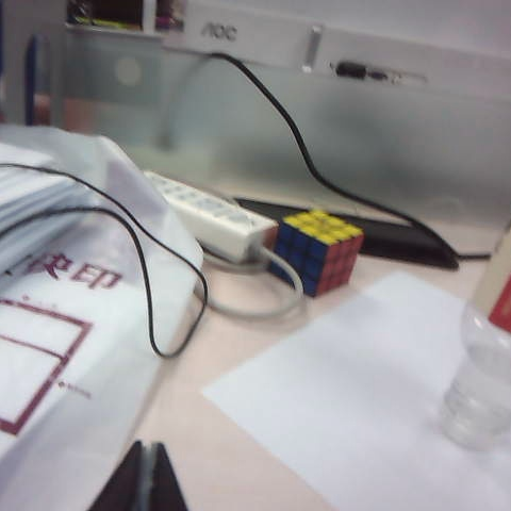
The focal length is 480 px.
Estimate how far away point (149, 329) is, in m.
0.320
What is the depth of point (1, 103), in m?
0.510
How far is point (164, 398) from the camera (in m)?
0.316
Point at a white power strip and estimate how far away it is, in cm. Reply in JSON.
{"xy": [232, 231], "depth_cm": 45.7}
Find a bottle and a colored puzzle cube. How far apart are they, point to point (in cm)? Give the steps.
Bottle: pixel (485, 398), depth ≈ 29.1 cm
Colored puzzle cube: pixel (317, 242), depth ≈ 42.7 cm
Gap in the image plane ≈ 11.8 cm
Depth gap = 42.7 - 29.1 = 13.6 cm
Straight-line distance = √(gap in the image plane² + depth gap²) = √(11.8² + 13.6²) = 18.0 cm
